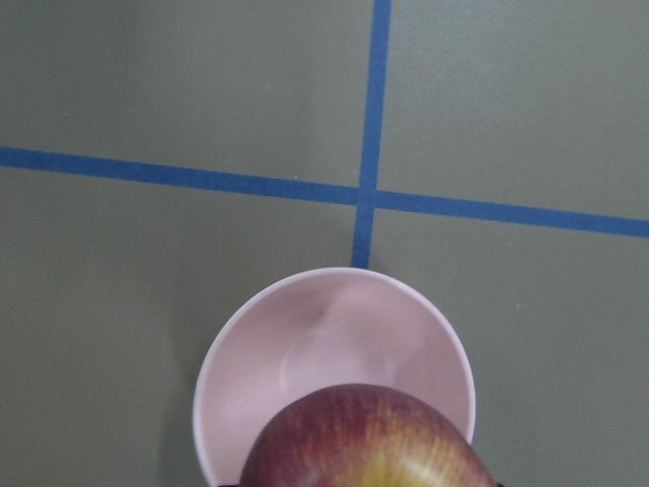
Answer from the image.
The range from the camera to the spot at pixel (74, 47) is 25.0 cm.
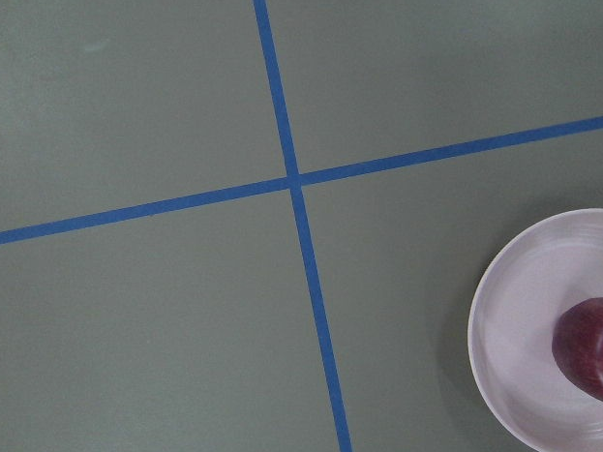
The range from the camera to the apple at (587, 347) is 31.5 cm.
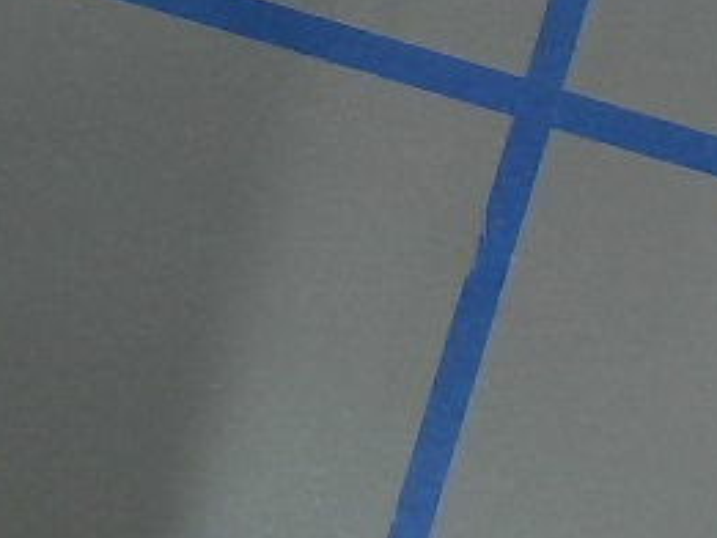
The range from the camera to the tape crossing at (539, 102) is 31.5 cm.
